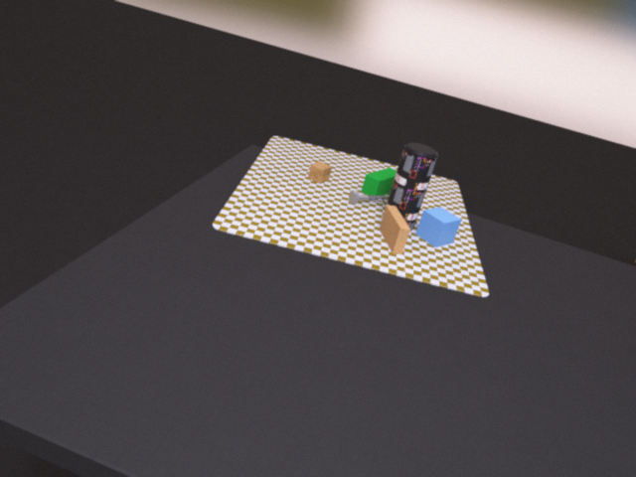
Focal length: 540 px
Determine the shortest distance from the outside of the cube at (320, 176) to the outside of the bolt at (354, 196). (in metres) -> 0.065 metres
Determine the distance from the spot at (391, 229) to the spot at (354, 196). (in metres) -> 0.123 metres
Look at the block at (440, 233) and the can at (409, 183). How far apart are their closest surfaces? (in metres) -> 0.007 metres
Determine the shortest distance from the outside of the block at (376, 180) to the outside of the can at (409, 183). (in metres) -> 0.068 metres
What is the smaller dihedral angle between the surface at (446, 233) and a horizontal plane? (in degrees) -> 89°
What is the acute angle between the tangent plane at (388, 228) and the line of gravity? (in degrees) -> 0°
